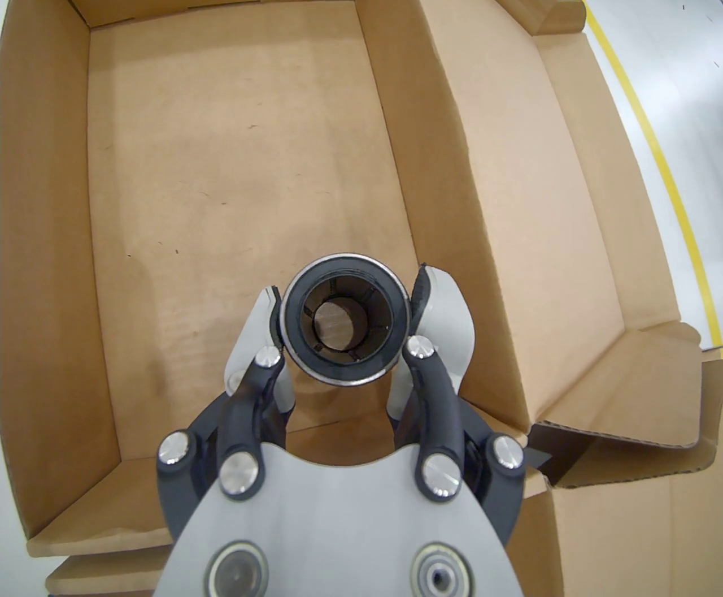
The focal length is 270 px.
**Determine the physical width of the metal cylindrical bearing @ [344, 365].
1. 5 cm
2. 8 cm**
1

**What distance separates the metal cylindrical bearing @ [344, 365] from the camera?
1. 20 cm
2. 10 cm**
2

